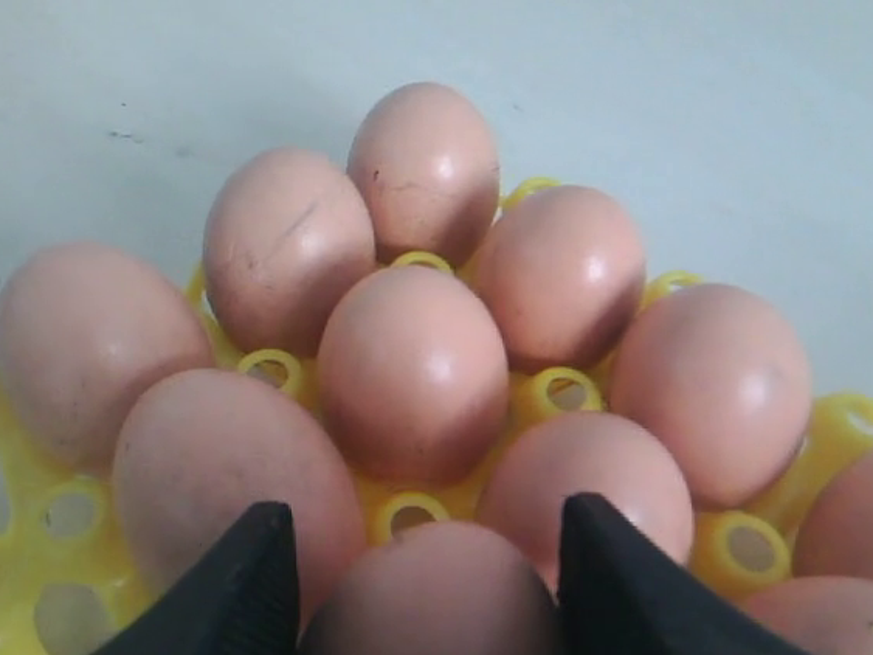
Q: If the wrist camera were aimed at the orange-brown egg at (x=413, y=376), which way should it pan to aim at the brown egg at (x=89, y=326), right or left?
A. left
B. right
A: A
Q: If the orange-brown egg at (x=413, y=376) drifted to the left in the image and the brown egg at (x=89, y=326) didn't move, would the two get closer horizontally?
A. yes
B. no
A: A
